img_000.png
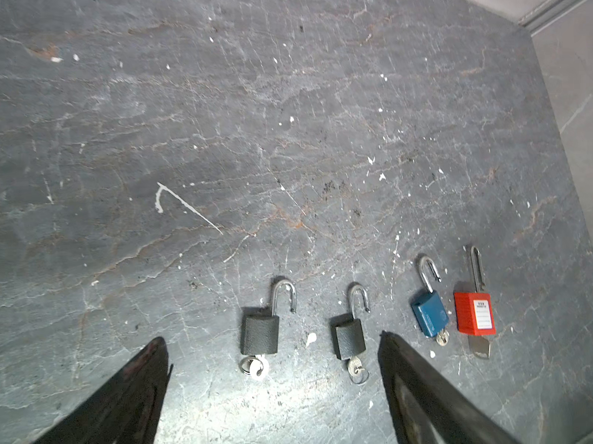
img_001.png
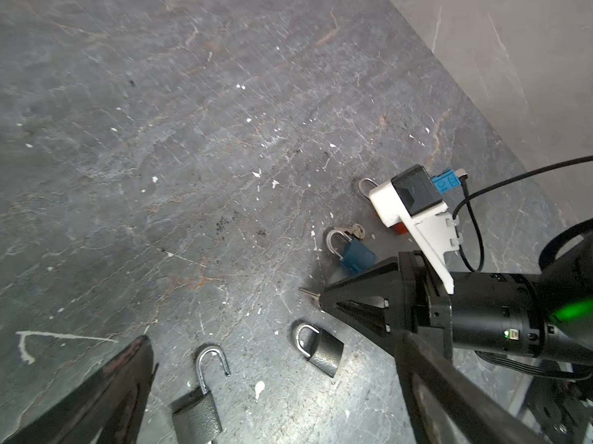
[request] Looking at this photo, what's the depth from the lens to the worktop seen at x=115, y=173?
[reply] 23.6 centimetres.
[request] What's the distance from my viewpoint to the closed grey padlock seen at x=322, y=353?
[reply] 24.7 centimetres.
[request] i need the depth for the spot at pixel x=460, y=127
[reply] 49.3 centimetres.
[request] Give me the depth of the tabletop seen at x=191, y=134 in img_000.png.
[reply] 22.7 centimetres.
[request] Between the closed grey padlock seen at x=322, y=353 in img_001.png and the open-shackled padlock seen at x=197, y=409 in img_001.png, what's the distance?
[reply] 11.6 centimetres.
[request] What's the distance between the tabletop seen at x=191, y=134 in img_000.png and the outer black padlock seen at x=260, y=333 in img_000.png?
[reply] 18.1 centimetres.
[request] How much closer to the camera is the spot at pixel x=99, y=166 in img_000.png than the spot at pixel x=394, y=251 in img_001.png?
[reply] 14.7 centimetres.
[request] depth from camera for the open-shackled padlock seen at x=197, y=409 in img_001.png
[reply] 19.6 centimetres.
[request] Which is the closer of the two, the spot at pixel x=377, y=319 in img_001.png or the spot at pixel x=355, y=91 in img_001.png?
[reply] The spot at pixel x=377, y=319 in img_001.png.
